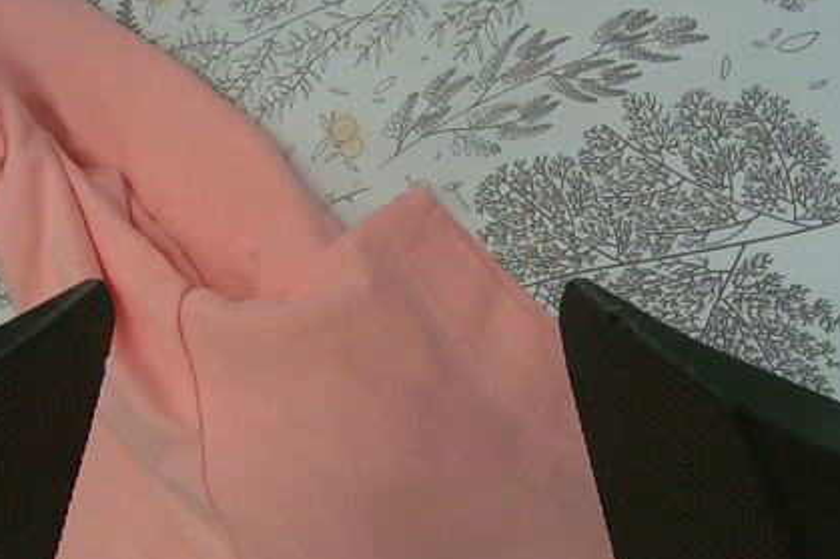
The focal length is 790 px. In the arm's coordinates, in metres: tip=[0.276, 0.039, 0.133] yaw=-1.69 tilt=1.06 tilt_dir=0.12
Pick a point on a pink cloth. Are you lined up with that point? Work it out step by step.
Pink cloth: at (337, 469)
Where the gripper would land if it went straight down: (481, 304)
Offset right in the image ~ -0.035 m
Offset up in the image ~ -0.049 m
Image right, in the arm's axes = (cos(yaw), sin(yaw)) = (cos(-1.69), sin(-1.69)) = (-0.119, -0.993)
Image up, in the arm's axes = (-sin(yaw), cos(yaw)) = (0.993, -0.119)
Move = offset right * image right + offset up * image up = -0.035 * (-0.119, -0.993) + (-0.049) * (0.993, -0.119) = (-0.044, 0.041) m
New position = tip + move = (0.276, 0.039) + (-0.044, 0.041) = (0.232, 0.080) m
Distance to move = sqrt((-0.044)**2 + 0.041**2) = 0.060 m
Lined up (within 0.02 m)? 0.060 >= 0.02, so no
